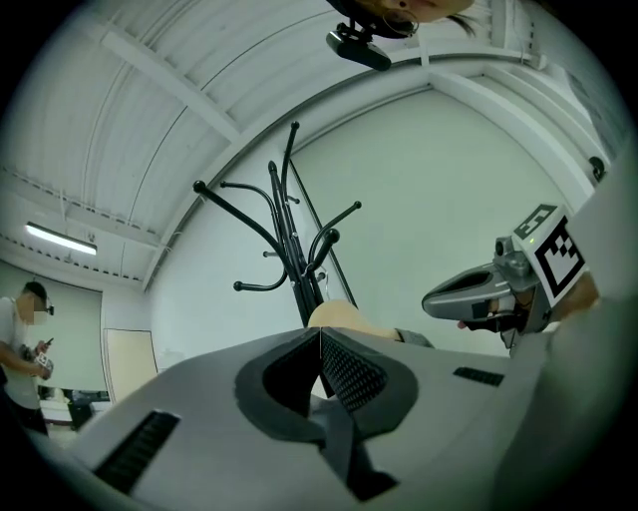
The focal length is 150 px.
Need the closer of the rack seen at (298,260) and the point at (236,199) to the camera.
The rack seen at (298,260) is closest.
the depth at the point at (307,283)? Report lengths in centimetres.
It's 27.9 centimetres away.
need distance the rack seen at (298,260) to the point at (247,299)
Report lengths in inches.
About 24.7 inches.
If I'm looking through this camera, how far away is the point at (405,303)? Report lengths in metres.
The depth is 0.606 metres.
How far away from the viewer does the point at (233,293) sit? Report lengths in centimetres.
About 83.5 centimetres.
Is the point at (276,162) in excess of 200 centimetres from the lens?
Nope
